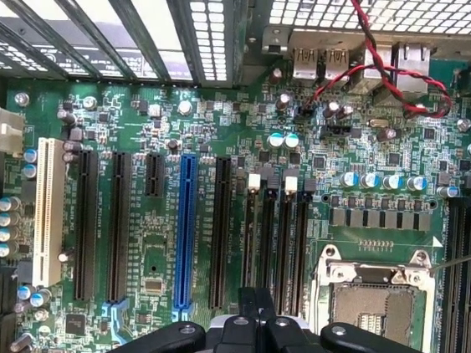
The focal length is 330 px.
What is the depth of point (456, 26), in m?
0.155
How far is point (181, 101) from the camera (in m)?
0.201
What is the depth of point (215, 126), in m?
0.202
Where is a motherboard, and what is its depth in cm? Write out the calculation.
Pixel: (168, 198)
Edge pixels: (16, 232), (446, 205)
Size in the image = √((446 - 16)² + (232 - 205)²) = 431 px
True size ≈ 26.7 cm
Depth = focal length · true size / size in the image = 330 · 26.7 / 431 = 20.4 cm
